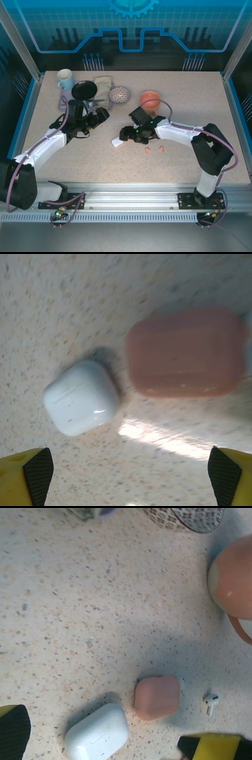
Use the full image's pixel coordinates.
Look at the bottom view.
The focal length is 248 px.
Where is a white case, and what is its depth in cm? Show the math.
Pixel: (96, 736)
Opposite edges: (69, 757), (125, 717)
Span in the image = sqrt((125 - 69)^2 + (757 - 717)^2) = 69 px
Real span ≈ 5.8 cm
Depth = focal length * real span / span in the image = 248 * 5.8 / 69 = 20.8 cm
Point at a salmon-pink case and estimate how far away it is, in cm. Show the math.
Pixel: (157, 696)
Opposite edges: (156, 676), (156, 719)
Span in the image = 719 - 676 = 43 px
Real span ≈ 4.4 cm
Depth = focal length * real span / span in the image = 248 * 4.4 / 43 = 25.4 cm
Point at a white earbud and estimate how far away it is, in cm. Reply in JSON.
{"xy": [211, 701], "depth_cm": 34.2}
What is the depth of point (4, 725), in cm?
8.2
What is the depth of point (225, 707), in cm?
38.7
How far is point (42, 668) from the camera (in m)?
0.199
